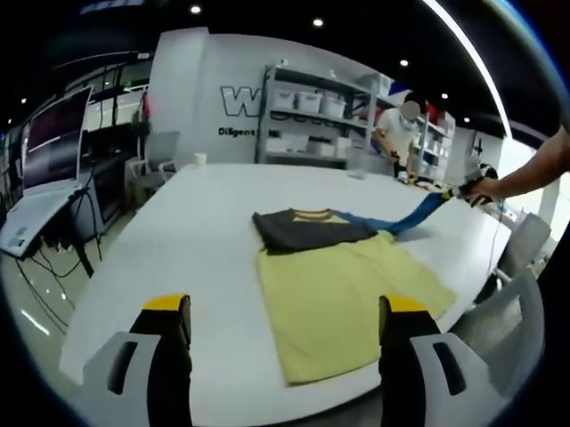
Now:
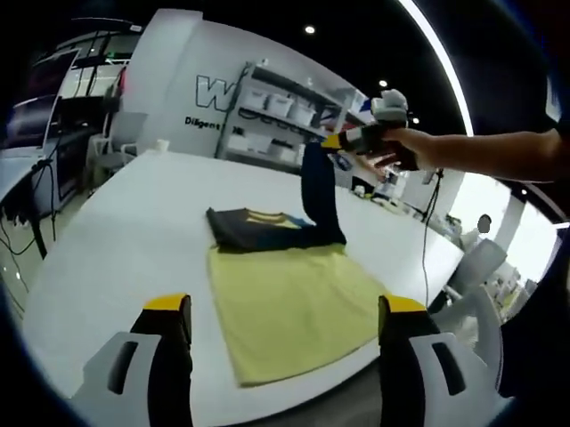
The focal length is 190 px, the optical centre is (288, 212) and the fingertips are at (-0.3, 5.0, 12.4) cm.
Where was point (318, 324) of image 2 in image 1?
[368, 318]
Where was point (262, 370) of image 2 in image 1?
[311, 369]
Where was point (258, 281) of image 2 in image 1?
[308, 279]
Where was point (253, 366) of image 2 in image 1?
[301, 364]
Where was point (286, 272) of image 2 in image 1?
[336, 268]
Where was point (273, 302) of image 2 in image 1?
[324, 299]
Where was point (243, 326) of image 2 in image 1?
[293, 325]
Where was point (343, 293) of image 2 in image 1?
[393, 284]
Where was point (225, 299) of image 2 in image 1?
[275, 300]
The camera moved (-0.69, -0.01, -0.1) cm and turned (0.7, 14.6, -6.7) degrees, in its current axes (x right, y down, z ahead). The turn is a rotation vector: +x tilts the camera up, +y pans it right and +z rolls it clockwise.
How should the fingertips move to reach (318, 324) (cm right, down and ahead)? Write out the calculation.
Match in image 1: (368, 318)
Lens distortion: too large to triangulate
Depth ≈ 24.6 cm
Right of the camera ≈ 4.4 cm
Down from the camera ≈ 16.7 cm
Offset = (right, down, depth) - fingertips = (4.4, 16.7, 24.6) - (-0.3, 5.0, 12.4) = (4.7, 11.7, 12.2) cm
If I closed now, would that point be between the fingertips? no
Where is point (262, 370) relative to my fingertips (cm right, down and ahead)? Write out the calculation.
Match in image 1: (311, 369)
Lens distortion: too large to triangulate
Depth ≈ 15.4 cm
Right of the camera ≈ -2.9 cm
Down from the camera ≈ 17.6 cm
Offset = (right, down, depth) - fingertips = (-2.9, 17.6, 15.4) - (-0.3, 5.0, 12.4) = (-2.6, 12.6, 3.0) cm
If I closed now, would that point be between the fingertips? no
